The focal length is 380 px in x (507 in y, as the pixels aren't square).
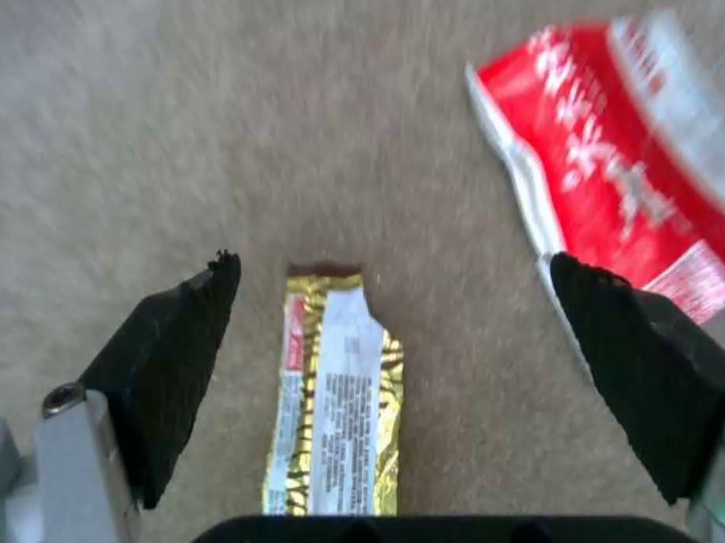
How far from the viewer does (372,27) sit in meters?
0.27

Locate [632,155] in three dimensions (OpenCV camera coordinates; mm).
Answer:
(143, -46, 199)

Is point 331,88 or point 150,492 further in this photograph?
point 331,88

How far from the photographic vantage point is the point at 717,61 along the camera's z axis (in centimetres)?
24.8

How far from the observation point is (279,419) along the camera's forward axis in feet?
0.68

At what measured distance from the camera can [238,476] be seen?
8.28 inches

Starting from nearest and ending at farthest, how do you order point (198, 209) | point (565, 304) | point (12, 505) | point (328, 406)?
point (12, 505) → point (565, 304) → point (328, 406) → point (198, 209)

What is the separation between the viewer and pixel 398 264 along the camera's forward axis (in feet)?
0.76

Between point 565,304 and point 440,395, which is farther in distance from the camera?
point 440,395

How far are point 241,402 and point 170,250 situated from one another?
8.8cm

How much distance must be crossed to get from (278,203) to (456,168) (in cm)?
11.5

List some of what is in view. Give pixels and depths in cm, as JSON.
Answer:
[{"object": "red-white snack packet", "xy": [622, 166], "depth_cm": 20.5}, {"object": "yellow-dark wrapper", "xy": [333, 394], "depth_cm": 19.5}]

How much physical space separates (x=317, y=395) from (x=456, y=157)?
0.14 metres

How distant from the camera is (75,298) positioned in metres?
0.24

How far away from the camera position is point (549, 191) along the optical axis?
0.22 meters

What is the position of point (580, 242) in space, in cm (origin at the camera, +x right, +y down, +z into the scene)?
(12.1, -1.2, 20.9)

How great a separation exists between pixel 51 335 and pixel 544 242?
30.0cm

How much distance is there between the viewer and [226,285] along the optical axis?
4.58 inches
